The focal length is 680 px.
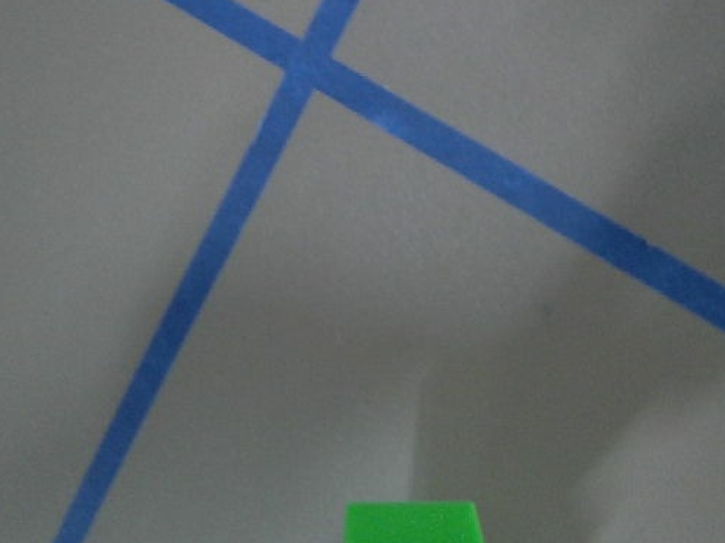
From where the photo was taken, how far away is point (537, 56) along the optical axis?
179 mm

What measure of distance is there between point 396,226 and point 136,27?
0.102 meters

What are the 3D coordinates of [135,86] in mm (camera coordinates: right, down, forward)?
(-71, -58, 208)

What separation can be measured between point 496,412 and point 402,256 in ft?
0.173

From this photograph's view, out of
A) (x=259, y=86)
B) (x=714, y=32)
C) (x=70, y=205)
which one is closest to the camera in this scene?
(x=714, y=32)

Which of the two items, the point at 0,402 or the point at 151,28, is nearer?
the point at 151,28

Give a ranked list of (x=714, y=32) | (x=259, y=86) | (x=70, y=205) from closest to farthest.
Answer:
(x=714, y=32) < (x=259, y=86) < (x=70, y=205)

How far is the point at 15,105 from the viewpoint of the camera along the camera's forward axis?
219 millimetres

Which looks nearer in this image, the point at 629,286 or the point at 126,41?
the point at 629,286

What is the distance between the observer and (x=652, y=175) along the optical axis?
177 mm

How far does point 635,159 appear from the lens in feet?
0.583

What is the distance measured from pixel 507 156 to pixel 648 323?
5.9 cm

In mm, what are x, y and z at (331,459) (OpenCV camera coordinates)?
(-10, 58, 213)

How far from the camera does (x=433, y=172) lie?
19.1cm

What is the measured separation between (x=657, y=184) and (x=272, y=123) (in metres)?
0.109

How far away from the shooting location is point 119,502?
0.234m

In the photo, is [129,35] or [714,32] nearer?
[714,32]

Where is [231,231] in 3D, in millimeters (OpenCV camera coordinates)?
(-40, -12, 208)

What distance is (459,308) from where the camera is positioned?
0.196 meters

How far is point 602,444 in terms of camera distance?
0.629 ft

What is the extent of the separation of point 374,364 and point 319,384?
0.063ft

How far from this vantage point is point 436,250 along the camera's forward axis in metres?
0.195

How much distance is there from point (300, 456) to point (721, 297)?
0.426 feet
